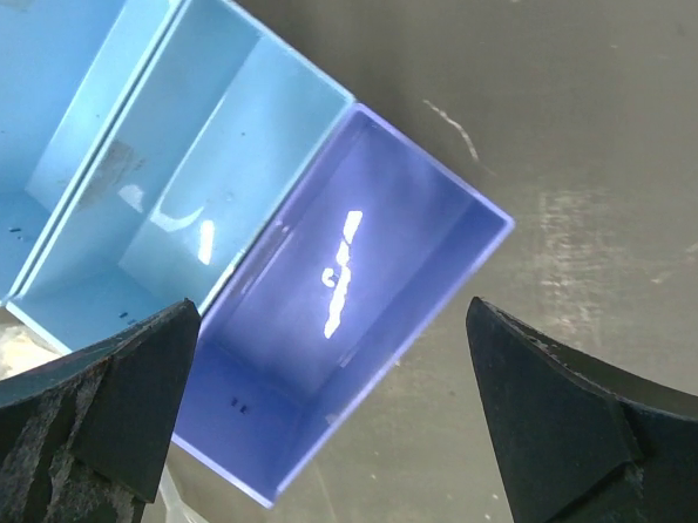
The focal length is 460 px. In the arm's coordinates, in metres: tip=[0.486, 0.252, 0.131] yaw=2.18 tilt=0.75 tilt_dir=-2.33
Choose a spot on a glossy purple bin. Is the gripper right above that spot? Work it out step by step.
Glossy purple bin: at (357, 303)
Where the gripper would land: (370, 257)
Error right in the image ≈ -0.007 m
Error up in the image ≈ -0.026 m
Image right, in the arm's axes = (cos(yaw), sin(yaw)) = (cos(2.18), sin(2.18)) = (-0.572, 0.820)
Image up, in the arm's axes = (-sin(yaw), cos(yaw)) = (-0.820, -0.572)
Move = error right × image right + error up × image up = -0.007 × (-0.572, 0.820) + (-0.026) × (-0.820, -0.572) = (0.025, 0.009) m
New position = tip + move = (0.486, 0.252) + (0.025, 0.009) = (0.511, 0.261) m
Length of the move = √(0.025² + 0.009²) = 0.027 m
Lined up (within 0.02 m)? 0.027 ≥ 0.02, so no
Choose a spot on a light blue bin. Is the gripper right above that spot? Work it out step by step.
Light blue bin: at (122, 163)
Where the gripper would land: (370, 257)
Error right in the image ≈ -0.105 m
Error up in the image ≈ 0.047 m
Image right, in the arm's axes = (cos(yaw), sin(yaw)) = (cos(2.18), sin(2.18)) = (-0.572, 0.820)
Image up, in the arm's axes = (-sin(yaw), cos(yaw)) = (-0.820, -0.572)
Move = error right × image right + error up × image up = -0.105 × (-0.572, 0.820) + 0.047 × (-0.820, -0.572) = (0.022, -0.113) m
New position = tip + move = (0.486, 0.252) + (0.022, -0.113) = (0.508, 0.139) m
Length of the move = √(0.022² + (-0.113)²) = 0.115 m
Lined up (within 0.02 m)? 0.115 ≥ 0.02, so no
